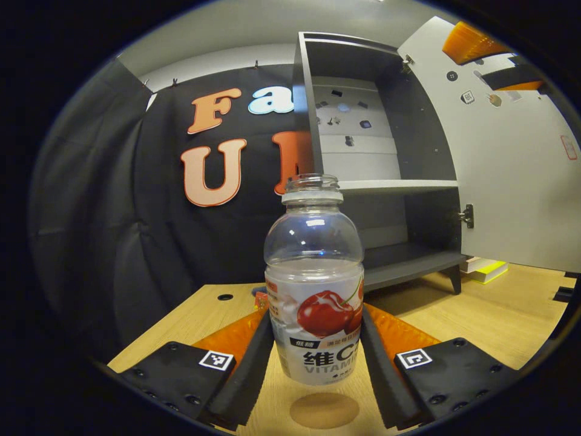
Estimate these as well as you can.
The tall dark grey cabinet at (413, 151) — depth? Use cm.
about 49.5 cm

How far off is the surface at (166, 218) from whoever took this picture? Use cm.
about 77.1 cm

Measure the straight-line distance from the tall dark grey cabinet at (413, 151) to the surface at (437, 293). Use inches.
about 19.4 in

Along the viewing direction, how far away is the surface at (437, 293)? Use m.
about 0.363 m

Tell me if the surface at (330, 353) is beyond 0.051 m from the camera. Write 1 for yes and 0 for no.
1

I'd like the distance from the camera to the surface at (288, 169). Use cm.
about 72.1 cm

